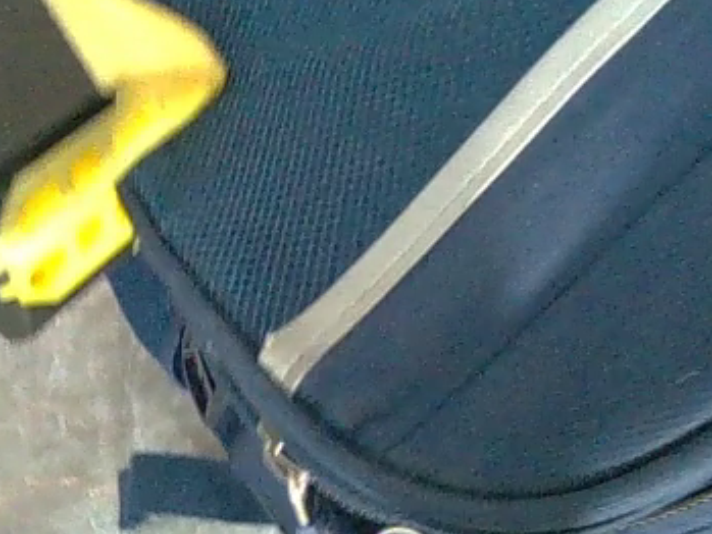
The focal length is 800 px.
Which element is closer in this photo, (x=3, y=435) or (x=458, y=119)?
(x=458, y=119)

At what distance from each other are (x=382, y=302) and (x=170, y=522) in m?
0.230

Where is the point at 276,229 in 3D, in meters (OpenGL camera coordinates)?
(-0.014, 0.007, -0.143)

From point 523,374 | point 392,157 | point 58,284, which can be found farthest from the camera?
point 58,284

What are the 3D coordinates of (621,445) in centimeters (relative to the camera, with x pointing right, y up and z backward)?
(3.7, -2.5, -11.1)

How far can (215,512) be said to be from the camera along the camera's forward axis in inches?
12.02

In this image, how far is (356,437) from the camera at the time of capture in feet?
0.395

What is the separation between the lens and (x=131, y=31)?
158mm

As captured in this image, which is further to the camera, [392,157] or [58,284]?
[58,284]

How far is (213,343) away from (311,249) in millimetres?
24

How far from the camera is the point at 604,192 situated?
0.126m

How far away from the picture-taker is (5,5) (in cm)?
15.3

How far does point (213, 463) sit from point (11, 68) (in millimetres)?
204

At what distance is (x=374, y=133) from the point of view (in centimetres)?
14.6

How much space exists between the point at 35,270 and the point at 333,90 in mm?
67

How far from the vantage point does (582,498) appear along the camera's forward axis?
11.0cm

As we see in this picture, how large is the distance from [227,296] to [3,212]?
0.136 feet

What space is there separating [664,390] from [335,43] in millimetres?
92

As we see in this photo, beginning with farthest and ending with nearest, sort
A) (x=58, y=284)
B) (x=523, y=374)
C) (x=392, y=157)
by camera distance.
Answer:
(x=58, y=284) → (x=392, y=157) → (x=523, y=374)

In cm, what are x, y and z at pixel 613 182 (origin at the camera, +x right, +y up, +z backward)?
(4.0, 1.3, -12.6)

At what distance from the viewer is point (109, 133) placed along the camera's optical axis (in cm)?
15.0

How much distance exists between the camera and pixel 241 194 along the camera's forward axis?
150 mm

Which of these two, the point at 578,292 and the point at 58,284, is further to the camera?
the point at 58,284
